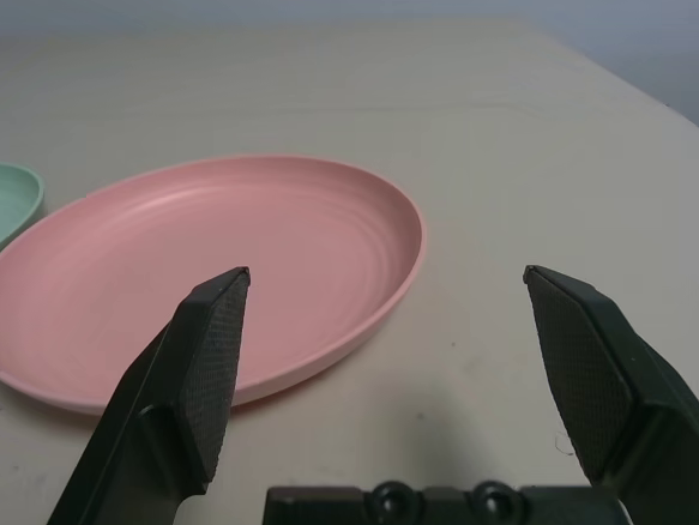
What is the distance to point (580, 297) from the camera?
0.321ft

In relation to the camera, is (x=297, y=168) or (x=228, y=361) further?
(x=297, y=168)

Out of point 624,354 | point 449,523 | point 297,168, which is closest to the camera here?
point 449,523

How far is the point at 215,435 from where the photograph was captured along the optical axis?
94mm

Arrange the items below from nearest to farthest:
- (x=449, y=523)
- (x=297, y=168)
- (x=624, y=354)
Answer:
(x=449, y=523) < (x=624, y=354) < (x=297, y=168)

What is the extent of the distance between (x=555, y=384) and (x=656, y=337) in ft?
0.412

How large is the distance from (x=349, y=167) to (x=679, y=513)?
0.234m

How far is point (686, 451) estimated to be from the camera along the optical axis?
70 mm

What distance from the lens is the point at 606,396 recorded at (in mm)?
84

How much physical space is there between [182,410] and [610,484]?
7.5 cm

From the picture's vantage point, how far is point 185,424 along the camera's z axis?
0.080 meters

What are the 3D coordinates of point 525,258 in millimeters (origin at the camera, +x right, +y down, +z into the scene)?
(91, -2, 244)

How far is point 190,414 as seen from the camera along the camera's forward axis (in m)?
0.082

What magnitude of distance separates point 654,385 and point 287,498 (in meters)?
0.060

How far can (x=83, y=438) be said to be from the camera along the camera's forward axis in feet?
0.559

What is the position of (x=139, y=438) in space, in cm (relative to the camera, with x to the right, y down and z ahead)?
(-3.3, 2.8, 7.5)

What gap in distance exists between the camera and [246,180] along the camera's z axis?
299mm

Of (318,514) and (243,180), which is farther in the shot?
(243,180)

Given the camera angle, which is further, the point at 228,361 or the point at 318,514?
the point at 228,361

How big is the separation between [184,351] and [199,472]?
0.022 metres

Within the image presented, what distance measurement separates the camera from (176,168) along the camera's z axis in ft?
0.932

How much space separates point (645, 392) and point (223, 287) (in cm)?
8.6

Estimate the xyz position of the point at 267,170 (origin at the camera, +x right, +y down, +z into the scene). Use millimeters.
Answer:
(-52, -59, 300)
